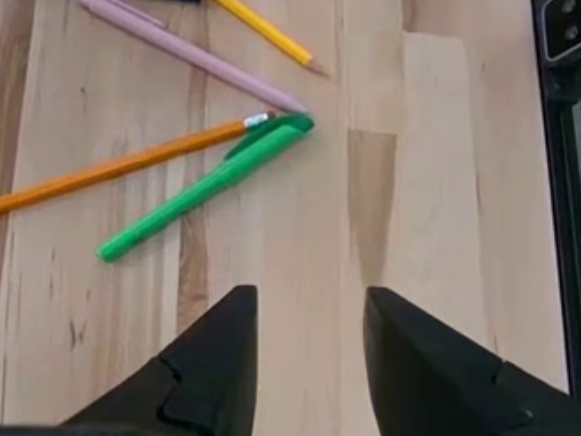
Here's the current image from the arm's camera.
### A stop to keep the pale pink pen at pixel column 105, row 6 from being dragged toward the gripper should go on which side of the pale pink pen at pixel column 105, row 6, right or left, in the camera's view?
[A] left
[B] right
[B]

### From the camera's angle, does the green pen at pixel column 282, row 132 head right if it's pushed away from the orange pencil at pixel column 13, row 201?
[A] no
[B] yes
[B]

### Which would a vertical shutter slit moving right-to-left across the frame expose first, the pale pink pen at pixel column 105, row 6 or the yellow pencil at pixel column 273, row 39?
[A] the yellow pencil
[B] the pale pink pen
[A]

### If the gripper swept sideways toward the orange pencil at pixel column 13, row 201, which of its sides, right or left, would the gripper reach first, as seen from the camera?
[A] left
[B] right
[B]

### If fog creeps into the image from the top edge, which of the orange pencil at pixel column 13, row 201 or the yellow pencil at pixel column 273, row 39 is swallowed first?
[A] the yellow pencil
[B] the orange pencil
[A]

